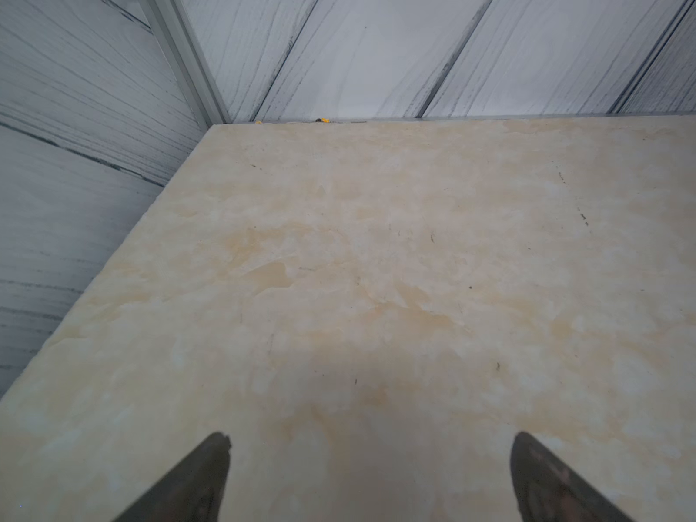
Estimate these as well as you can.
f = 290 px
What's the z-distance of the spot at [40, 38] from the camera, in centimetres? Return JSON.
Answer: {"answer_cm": 25.5}
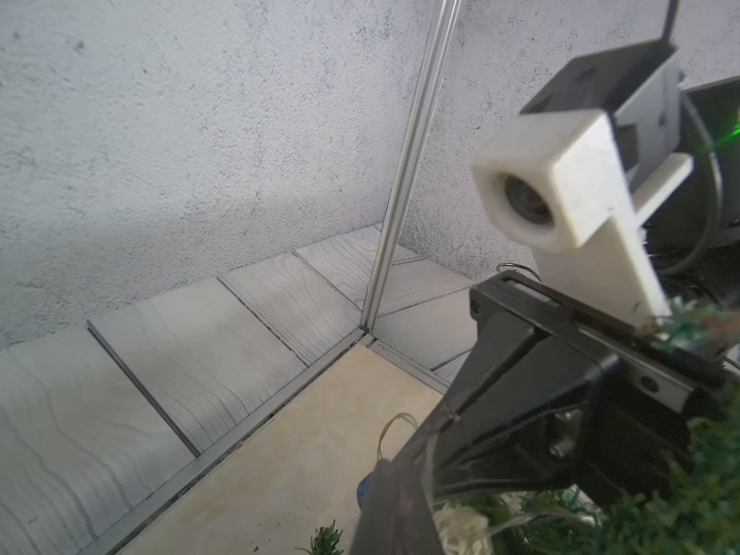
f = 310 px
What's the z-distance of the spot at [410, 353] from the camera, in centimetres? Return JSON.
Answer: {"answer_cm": 75.7}
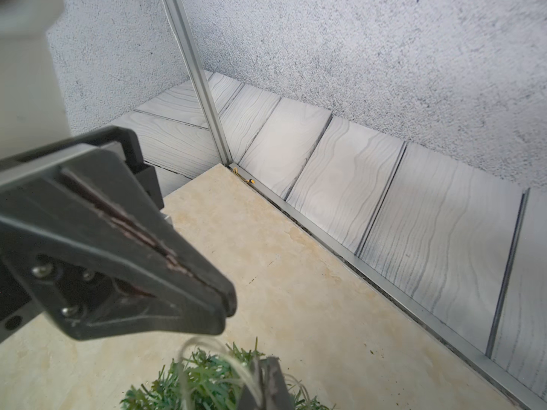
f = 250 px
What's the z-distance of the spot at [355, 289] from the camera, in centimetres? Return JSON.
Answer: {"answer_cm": 45.3}
